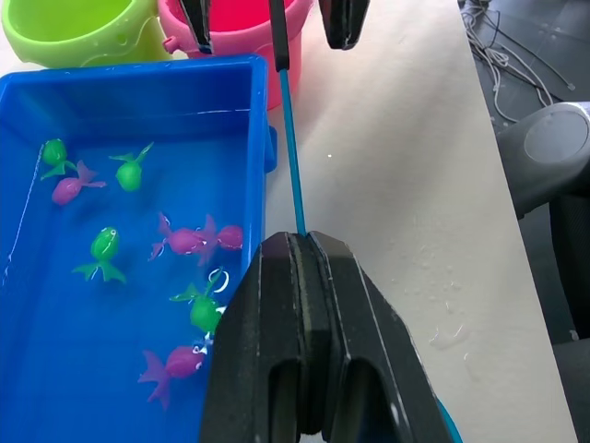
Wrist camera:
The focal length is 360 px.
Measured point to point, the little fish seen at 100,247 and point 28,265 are 2.2 inches apart.
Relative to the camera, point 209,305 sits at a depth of 8.6 inches.
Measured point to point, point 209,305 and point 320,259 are 6.4 inches apart.
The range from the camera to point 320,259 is 2.8 inches.
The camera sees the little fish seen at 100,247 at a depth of 9.5 inches.
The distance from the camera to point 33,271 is 9.8 inches.
